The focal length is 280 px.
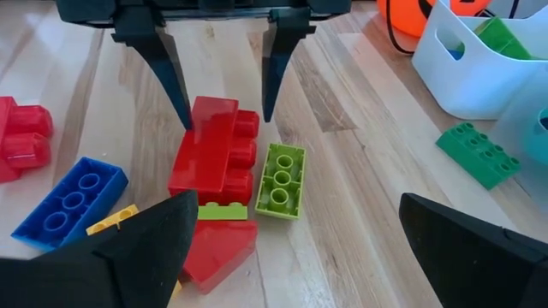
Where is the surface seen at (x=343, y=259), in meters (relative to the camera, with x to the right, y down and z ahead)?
(0.051, 0.076, 0.202)

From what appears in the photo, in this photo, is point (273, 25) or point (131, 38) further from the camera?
point (273, 25)

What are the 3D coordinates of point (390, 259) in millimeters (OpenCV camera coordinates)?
(86, 78, 206)

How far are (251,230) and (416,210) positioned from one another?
10.7 cm

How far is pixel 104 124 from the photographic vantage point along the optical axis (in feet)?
0.84

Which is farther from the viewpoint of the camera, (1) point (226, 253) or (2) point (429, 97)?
(2) point (429, 97)

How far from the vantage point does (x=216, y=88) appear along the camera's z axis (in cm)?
30.4

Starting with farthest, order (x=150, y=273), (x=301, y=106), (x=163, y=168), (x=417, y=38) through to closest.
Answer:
(x=417, y=38), (x=301, y=106), (x=163, y=168), (x=150, y=273)

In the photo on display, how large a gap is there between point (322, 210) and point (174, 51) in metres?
0.17

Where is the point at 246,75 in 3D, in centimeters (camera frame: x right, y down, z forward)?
(-3.3, -9.2, 32.2)

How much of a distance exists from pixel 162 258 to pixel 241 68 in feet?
0.93

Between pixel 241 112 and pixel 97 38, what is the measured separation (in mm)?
237

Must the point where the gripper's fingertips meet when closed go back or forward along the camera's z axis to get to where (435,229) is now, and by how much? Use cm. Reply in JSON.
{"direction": "back", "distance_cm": 2.2}

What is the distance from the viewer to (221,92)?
300mm

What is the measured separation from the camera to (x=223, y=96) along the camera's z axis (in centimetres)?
29.7

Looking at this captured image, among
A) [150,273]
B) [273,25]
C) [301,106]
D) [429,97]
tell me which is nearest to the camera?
[150,273]

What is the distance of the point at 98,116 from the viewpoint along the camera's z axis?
0.856ft

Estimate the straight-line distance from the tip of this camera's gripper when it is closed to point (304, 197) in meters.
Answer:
0.12

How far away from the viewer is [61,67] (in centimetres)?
29.8

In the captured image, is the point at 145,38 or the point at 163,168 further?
the point at 163,168

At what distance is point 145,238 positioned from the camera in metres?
0.07

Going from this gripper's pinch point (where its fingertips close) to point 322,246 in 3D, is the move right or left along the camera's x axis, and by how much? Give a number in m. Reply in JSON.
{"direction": "right", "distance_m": 0.025}

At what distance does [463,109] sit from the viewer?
0.30 m

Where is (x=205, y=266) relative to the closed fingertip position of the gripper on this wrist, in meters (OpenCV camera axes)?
(-0.050, 0.046, 0.052)

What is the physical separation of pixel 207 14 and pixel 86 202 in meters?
0.15

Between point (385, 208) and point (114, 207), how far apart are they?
0.706ft

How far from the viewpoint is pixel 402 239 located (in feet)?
0.71
